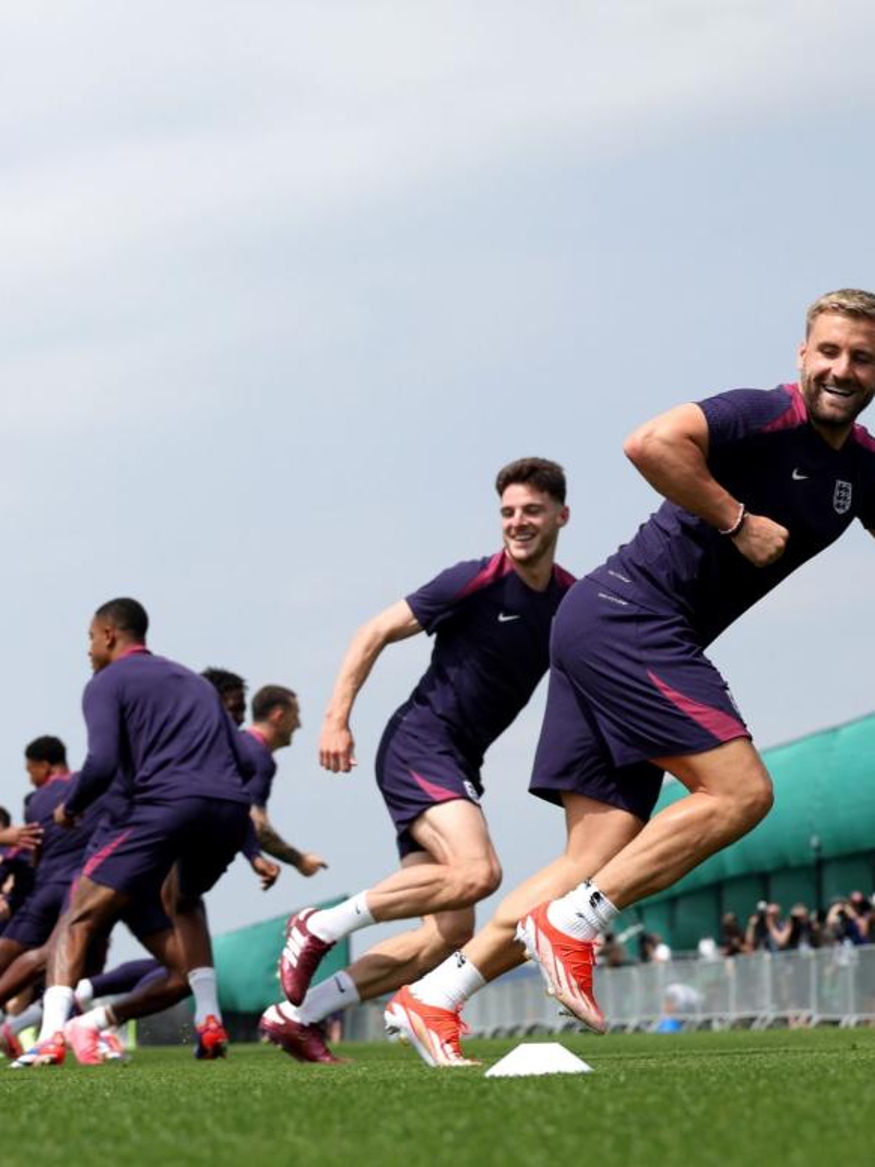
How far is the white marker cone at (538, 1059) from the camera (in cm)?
650.8
